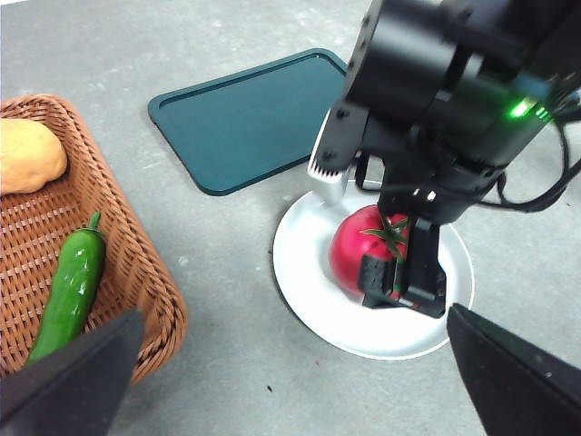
the dark green tray at x=241, y=127 left or right of hand = left
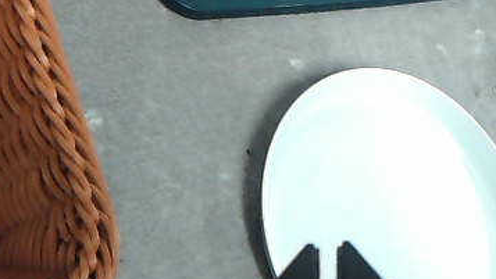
the plate at x=379, y=165 left or right of hand = right
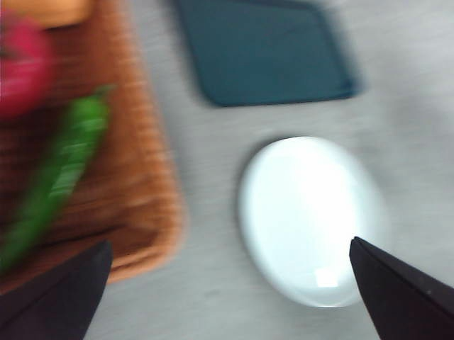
the tomato at x=25, y=57 left or right of hand = left
